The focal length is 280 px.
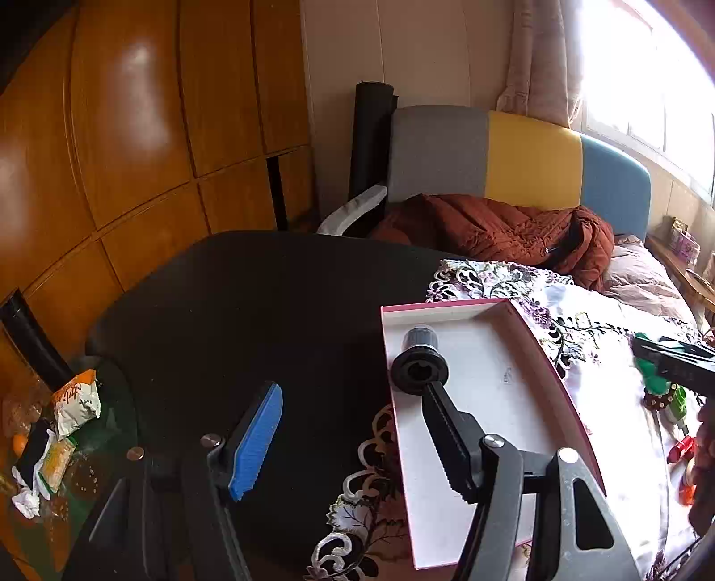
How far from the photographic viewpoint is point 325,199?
1444 mm

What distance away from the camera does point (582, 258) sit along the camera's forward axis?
1.772ft

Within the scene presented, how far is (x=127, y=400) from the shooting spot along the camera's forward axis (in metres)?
0.287

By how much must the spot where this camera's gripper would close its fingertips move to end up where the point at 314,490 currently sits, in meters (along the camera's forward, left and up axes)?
(0.076, 0.032, -0.124)

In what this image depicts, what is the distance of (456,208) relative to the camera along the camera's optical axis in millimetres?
753

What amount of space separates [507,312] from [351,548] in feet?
1.121

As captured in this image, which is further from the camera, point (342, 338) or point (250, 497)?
point (342, 338)

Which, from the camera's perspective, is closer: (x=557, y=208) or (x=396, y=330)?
(x=396, y=330)

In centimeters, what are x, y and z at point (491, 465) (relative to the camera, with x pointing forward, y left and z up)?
(6.4, -4.1, -4.5)

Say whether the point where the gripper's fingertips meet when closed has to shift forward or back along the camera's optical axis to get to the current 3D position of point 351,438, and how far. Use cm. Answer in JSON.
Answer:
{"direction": "forward", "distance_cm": 11.7}

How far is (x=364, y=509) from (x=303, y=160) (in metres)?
1.407

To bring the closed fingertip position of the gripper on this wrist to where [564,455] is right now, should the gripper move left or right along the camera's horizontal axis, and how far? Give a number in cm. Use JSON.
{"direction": "right", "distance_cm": 6.7}

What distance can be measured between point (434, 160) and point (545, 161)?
426mm

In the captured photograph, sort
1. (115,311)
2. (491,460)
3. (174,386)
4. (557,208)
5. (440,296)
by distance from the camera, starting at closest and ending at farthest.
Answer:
1. (491,460)
2. (174,386)
3. (440,296)
4. (115,311)
5. (557,208)

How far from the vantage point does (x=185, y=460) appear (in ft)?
0.201

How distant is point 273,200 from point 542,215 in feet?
3.543

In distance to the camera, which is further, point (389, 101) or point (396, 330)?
point (389, 101)

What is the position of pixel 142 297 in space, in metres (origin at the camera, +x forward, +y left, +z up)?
(0.495, 0.475, 0.034)

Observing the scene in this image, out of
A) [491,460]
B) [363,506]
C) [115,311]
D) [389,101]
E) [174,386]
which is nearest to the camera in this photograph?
[491,460]

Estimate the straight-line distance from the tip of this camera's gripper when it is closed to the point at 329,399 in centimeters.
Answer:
16.8

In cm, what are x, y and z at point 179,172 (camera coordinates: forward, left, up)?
(66.0, 54.1, 44.0)

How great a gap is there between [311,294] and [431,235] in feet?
1.533

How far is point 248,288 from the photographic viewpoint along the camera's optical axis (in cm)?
47.3

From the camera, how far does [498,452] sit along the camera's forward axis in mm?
65

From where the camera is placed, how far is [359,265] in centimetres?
50.4

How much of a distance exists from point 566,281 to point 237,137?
3.690 ft

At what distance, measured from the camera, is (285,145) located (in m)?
1.081
